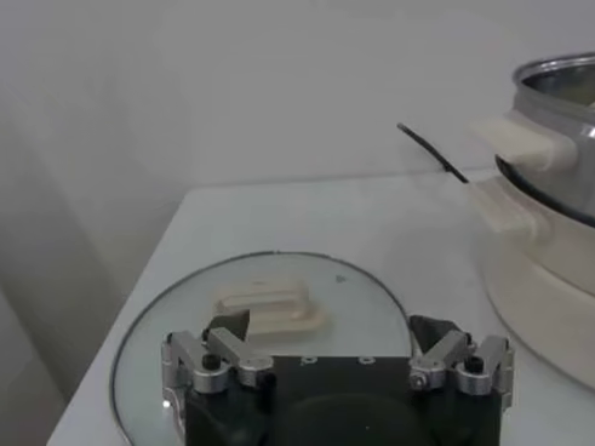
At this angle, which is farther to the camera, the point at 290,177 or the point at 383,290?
the point at 290,177

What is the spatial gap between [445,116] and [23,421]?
0.876 meters

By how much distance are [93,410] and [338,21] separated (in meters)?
0.550

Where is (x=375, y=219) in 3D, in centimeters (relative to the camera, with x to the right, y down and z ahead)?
(11.1, -0.4, 56.7)

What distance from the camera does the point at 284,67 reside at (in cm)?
60.0

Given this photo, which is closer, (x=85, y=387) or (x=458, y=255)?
(x=85, y=387)

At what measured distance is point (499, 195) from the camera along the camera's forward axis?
33.8cm

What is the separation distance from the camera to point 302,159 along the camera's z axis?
0.674 metres

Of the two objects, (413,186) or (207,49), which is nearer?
(207,49)

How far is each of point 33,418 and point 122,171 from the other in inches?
18.50

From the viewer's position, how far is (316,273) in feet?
1.526

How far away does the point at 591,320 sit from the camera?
29.5cm

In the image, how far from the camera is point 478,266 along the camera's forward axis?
464 millimetres

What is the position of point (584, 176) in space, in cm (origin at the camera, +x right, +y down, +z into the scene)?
(19.7, -3.2, 26.5)

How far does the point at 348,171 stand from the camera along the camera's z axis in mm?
683

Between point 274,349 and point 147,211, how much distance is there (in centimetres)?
45.4

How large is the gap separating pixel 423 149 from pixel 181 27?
41.9 cm

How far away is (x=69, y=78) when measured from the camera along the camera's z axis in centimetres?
61.0

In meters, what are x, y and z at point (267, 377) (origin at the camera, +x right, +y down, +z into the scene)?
(-0.011, 0.057, 0.148)

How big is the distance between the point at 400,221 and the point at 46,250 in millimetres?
659

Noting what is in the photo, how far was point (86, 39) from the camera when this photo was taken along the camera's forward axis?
22.93 inches

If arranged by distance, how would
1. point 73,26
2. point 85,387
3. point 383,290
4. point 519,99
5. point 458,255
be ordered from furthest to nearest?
point 73,26 > point 458,255 > point 383,290 > point 85,387 > point 519,99

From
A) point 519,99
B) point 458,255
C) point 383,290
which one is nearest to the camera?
point 519,99
